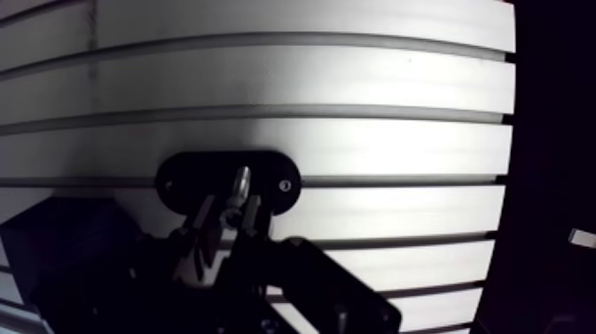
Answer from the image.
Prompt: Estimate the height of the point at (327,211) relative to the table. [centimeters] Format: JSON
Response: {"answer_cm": 0}

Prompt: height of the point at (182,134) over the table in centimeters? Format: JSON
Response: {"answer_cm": 0}

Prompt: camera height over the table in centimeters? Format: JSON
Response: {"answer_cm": 23}

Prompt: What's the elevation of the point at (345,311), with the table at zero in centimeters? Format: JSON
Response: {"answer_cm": 15}

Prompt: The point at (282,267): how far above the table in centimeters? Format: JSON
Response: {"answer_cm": 12}

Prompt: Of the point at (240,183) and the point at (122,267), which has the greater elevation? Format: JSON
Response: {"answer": "point at (122,267)"}

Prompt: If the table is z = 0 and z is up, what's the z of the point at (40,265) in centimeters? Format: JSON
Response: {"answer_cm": 7}

